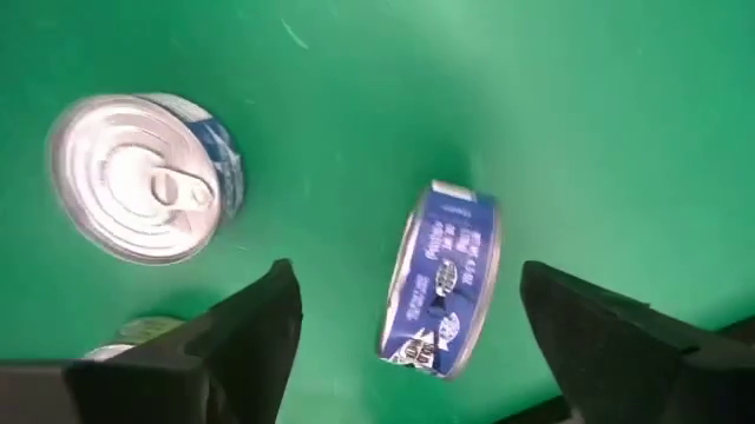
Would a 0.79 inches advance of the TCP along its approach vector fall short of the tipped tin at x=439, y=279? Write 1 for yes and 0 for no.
0
